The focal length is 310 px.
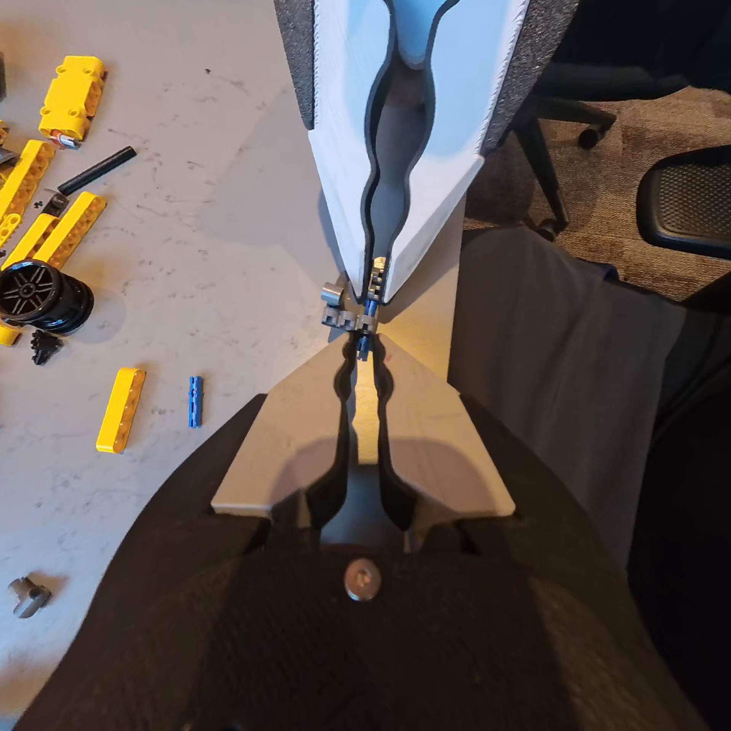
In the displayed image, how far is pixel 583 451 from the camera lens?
0.212 m

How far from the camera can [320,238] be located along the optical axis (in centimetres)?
16.9

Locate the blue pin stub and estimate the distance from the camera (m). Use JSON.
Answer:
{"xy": [363, 346], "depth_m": 0.145}

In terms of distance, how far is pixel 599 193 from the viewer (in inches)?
37.68

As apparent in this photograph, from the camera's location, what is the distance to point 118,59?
201 mm

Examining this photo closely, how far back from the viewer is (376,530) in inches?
5.32

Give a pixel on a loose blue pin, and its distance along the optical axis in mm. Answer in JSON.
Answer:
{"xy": [195, 401], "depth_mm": 144}

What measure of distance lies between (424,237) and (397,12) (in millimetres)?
78

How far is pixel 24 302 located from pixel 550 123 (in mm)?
1400

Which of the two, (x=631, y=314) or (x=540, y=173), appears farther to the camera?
(x=540, y=173)

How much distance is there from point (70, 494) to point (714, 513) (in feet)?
1.070

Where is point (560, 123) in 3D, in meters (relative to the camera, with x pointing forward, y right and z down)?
(1.016, 0.646, -0.801)

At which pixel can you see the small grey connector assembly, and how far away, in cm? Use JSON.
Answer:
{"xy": [343, 314], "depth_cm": 13.3}

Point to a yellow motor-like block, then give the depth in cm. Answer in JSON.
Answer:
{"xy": [73, 101], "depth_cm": 18.3}

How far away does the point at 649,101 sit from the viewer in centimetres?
103.2

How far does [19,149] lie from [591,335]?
1.308ft

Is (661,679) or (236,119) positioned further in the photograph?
(236,119)

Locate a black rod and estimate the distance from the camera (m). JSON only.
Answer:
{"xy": [97, 170], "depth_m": 0.176}

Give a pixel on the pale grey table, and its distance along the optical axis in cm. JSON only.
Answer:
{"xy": [205, 245], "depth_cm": 16.9}

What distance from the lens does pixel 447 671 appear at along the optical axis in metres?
0.041

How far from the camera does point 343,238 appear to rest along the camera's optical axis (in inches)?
5.03

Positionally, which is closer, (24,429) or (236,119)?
(24,429)

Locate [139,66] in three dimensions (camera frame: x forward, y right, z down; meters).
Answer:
(0.199, -0.146, -0.194)
